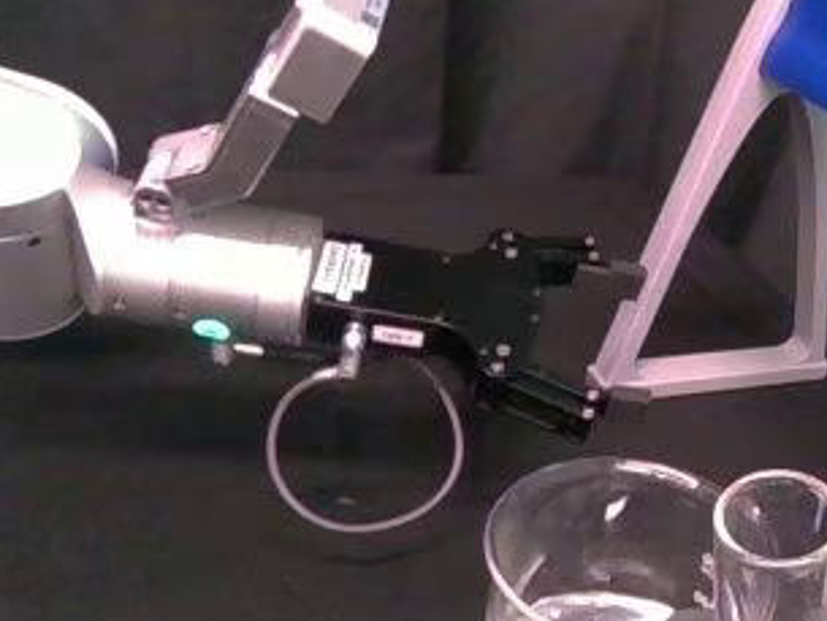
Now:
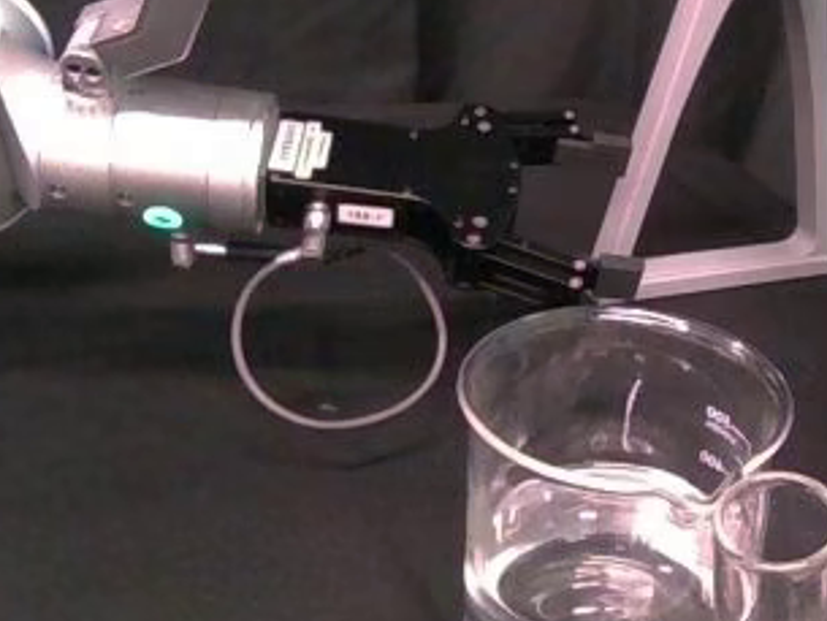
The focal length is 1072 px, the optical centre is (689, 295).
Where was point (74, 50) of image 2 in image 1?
[148, 182]
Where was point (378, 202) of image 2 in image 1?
[410, 325]
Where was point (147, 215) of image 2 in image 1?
[197, 326]
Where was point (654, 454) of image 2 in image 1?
[651, 587]
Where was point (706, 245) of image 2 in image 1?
[708, 346]
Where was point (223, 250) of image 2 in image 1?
[260, 351]
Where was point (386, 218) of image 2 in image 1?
[416, 339]
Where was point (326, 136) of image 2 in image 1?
[366, 259]
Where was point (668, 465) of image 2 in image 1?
[663, 598]
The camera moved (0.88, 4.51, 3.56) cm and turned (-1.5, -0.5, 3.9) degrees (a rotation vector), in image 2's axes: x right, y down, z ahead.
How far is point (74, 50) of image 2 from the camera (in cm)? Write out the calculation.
Match in image 1: (148, 182)
Lens distortion: small
Corrected for the turn = (148, 182) rotated by (1.5, 0.5, -3.9) degrees = (151, 191)
Parallax in y = 191 - 50 = 141 px
Pixels from centre = 191 - 295 = -104 px
Depth = (focal length * move down - pixels from centre * move ahead) / parallax = (1072 * 4.51 - (-104) * 3.56) / 141 = (4834.72 - (-370.24)) / 141 = 5204.96 / 141 = 36.9 cm
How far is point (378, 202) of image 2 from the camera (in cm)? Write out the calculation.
Match in image 1: (410, 325)
Lens distortion: small
Corrected for the turn = (410, 325) rotated by (1.5, 0.5, -3.9) degrees = (422, 315)
Parallax in y = 315 - 202 = 113 px
Pixels from centre = 315 - 295 = 20 px
Depth = (focal length * move down - pixels from centre * move ahead) / parallax = (1072 * 4.51 - 20 * 3.56) / 113 = (4834.72 - 71.2) / 113 = 4763.52 / 113 = 42.2 cm
